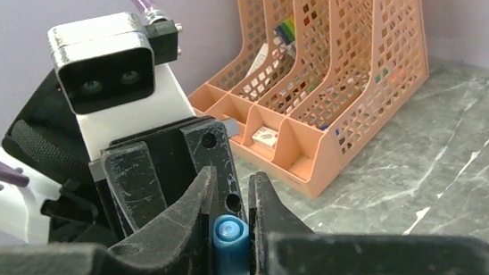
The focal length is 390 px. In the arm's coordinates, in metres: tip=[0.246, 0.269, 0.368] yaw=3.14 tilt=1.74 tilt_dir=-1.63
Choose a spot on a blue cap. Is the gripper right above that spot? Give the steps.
Blue cap: pixel (231, 228)
Where the gripper would land: below the image
Gap right in the image ≈ 0.006 m
Gap up in the image ≈ -0.036 m, ignoring height (the point only appears above the landing spot because of the viewpoint)
Image right, in the arm's axes = (cos(yaw), sin(yaw)) = (cos(3.14), sin(3.14)) = (-1.000, 0.002)
Image up, in the arm's axes = (-sin(yaw), cos(yaw)) = (-0.002, -1.000)
Move = gap right × image right + gap up × image up = 0.006 × (-1.000, 0.002) + (-0.036) × (-0.002, -1.000) = (-0.006, 0.036) m
Goal = tip + move = (0.246, 0.269) + (-0.006, 0.036) = (0.240, 0.305) m
Distance to move = √((-0.006)² + 0.036²) = 0.036 m
Lined up (within 0.02 m)? 0.036 ≥ 0.02, so no
